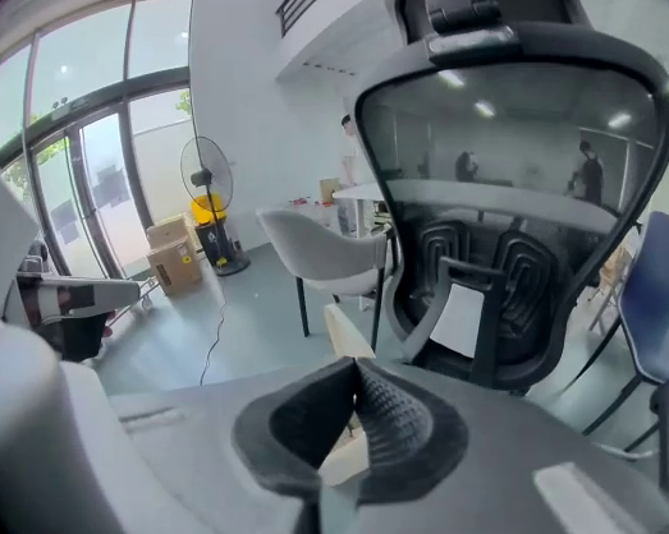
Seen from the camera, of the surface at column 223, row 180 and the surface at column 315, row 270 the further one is the surface at column 223, row 180.
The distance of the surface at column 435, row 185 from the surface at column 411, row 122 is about 0.119 meters.
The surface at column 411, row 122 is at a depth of 0.250 meters.
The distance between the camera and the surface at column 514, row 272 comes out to 0.278 meters.
